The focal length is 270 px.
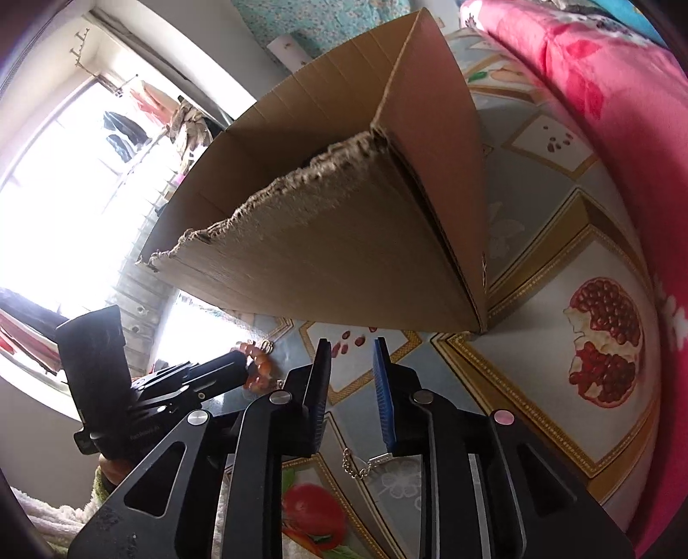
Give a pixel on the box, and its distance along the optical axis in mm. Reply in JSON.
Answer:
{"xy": [344, 240], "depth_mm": 69}

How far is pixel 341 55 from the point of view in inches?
6.93

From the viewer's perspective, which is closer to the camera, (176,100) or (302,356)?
(302,356)

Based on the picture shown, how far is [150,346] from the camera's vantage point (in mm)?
1836

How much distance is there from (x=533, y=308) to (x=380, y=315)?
3.14 inches

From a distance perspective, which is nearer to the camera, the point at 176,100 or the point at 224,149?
the point at 224,149

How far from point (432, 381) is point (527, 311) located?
0.06 m

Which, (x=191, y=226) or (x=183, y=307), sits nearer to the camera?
(x=191, y=226)

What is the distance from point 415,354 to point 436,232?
9.8 cm

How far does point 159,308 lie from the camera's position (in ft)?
6.37

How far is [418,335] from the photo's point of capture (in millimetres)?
144

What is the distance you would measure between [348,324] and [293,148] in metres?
0.25

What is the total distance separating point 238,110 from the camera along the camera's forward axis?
142.1 cm

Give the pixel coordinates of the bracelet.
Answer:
(260, 366)

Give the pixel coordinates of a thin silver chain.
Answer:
(356, 473)

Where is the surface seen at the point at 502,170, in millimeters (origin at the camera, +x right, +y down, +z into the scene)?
(107, -81, 154)

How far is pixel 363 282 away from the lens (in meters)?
0.09

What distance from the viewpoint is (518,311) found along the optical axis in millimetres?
115

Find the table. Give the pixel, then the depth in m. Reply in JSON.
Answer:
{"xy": [538, 344], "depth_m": 0.102}

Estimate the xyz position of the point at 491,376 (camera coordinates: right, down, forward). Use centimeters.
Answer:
(6.8, 4.4, 11.0)

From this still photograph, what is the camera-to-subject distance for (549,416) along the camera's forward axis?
0.274 ft
